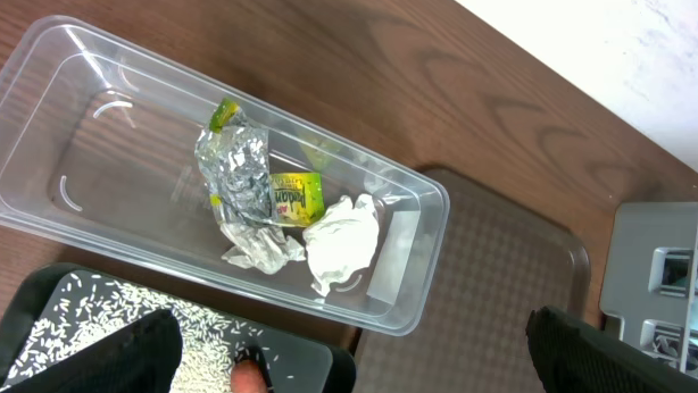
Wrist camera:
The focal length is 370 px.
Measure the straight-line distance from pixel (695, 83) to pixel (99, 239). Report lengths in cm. 66.7 centimetres
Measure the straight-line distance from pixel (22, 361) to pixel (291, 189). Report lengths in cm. 24.5 centimetres
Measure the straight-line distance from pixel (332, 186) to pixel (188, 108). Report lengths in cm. 15.4 centimetres
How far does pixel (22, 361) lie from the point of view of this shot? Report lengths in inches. 11.0 inches
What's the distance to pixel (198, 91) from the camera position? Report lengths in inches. 10.5 inches
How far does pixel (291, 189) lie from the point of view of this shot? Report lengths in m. 0.353 metres
